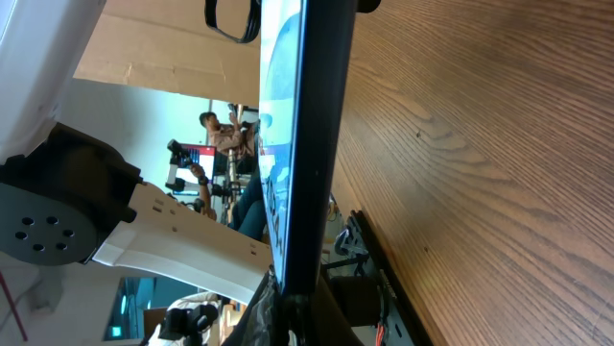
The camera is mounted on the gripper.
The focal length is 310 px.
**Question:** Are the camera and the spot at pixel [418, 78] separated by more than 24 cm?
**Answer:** yes

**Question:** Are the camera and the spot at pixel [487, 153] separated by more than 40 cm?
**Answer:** no

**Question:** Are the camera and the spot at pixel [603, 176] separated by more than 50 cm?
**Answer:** no

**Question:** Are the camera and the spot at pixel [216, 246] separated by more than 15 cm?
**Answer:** yes

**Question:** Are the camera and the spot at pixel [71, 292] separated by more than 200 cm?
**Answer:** yes

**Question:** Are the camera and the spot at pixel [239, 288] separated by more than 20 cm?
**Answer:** yes

